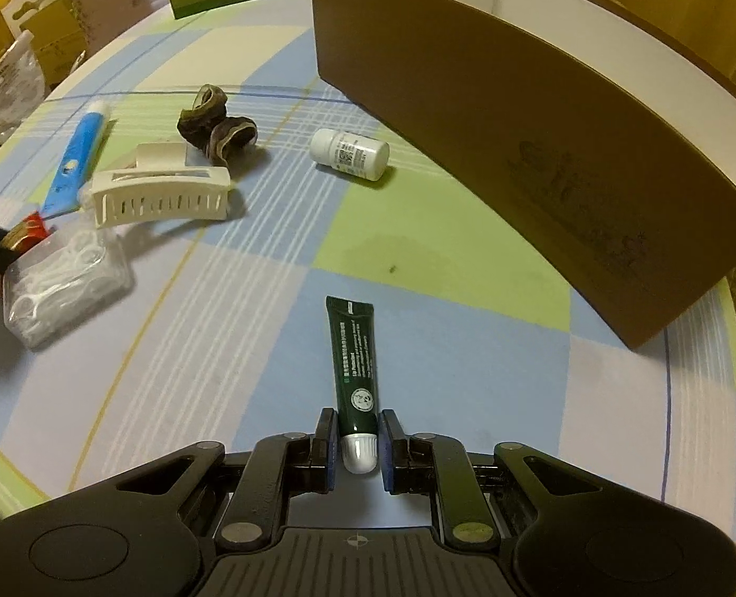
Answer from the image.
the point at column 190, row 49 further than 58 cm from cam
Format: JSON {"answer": false}
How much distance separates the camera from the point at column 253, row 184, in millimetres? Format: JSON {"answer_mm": 246}
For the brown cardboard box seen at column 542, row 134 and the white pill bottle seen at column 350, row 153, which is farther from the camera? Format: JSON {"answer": "white pill bottle"}
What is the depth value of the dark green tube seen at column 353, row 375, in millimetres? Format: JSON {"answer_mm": 150}
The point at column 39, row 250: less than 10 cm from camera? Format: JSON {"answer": false}
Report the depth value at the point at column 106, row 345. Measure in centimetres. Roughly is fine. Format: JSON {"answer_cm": 18}
